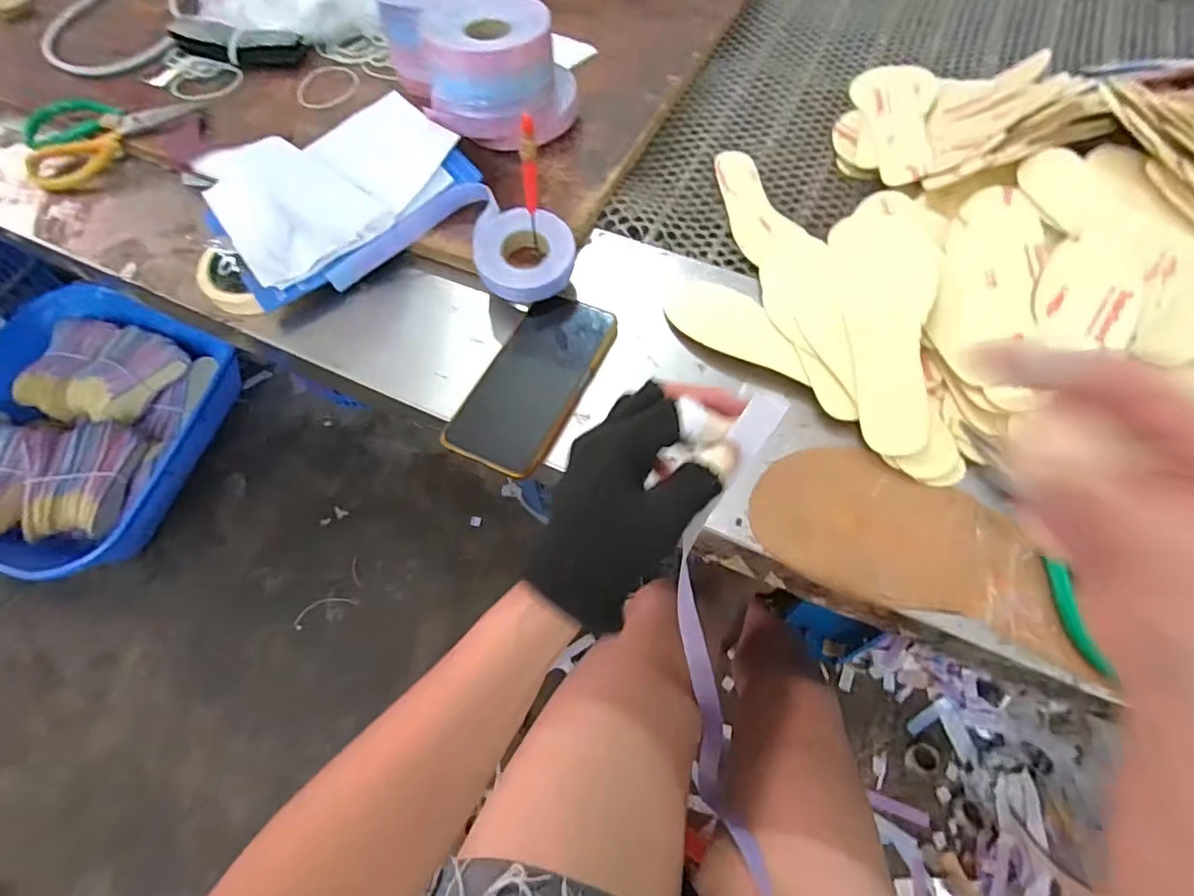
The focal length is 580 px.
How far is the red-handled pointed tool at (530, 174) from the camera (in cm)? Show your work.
Edge pixels: (527, 113), (534, 250)
Physical size across the view ≈ 10.6 cm
Apparent size = √((534 - 527)² + (250 - 113)²) = 137 px
Depth = focal length · physical size / apparent size = 580 · 10.6 / 137 = 44.9 cm
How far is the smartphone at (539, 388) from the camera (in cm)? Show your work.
Edge pixels: (588, 305), (481, 463)
Physical size across the view ≈ 14.8 cm
Apparent size = √((588 - 481)² + (463 - 305)²) = 191 px
Depth = focal length · physical size / apparent size = 580 · 14.8 / 191 = 44.9 cm
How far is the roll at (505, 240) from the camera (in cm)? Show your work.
Edge pixels: (472, 256), (576, 256)
Physical size across the view ≈ 8.6 cm
Apparent size = 576 - 472 = 104 px
Depth = focal length · physical size / apparent size = 580 · 8.6 / 104 = 48.0 cm
